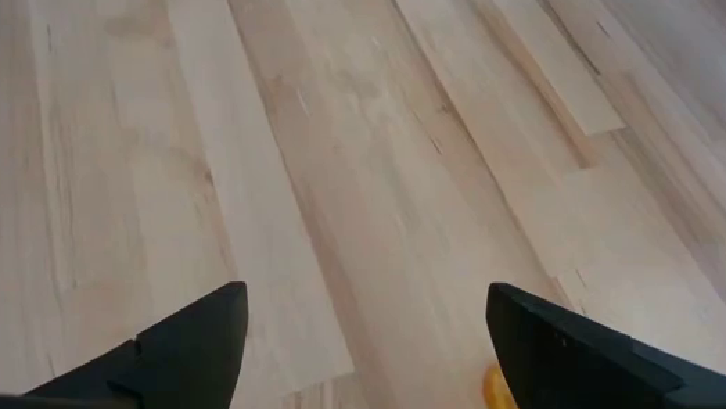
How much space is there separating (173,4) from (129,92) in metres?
0.090

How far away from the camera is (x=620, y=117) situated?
37.6cm

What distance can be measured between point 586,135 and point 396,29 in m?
0.170

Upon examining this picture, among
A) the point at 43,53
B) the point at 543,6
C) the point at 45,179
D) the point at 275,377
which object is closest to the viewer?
the point at 275,377

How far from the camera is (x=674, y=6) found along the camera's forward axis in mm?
468

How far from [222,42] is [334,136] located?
114 mm

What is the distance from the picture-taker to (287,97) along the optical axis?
1.040 feet

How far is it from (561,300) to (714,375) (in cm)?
23.3

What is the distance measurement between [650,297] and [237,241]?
26.5 centimetres

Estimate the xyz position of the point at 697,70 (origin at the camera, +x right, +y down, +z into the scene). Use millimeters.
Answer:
(299, -120, 425)

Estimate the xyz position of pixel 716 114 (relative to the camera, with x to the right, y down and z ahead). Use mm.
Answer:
(298, -76, 401)

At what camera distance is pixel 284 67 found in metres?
0.330

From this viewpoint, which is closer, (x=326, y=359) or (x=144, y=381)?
(x=144, y=381)

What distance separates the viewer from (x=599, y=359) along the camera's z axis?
71 millimetres

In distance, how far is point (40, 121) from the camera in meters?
0.270

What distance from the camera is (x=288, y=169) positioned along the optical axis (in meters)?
0.289

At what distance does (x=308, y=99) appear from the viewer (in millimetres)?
320

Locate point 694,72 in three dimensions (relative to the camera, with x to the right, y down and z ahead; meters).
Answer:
(0.295, -0.117, 0.423)

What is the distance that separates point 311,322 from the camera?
245 millimetres

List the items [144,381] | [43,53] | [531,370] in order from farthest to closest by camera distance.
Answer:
[43,53], [531,370], [144,381]

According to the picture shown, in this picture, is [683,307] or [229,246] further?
[683,307]

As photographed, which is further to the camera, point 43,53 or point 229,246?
point 43,53

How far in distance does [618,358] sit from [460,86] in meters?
0.310
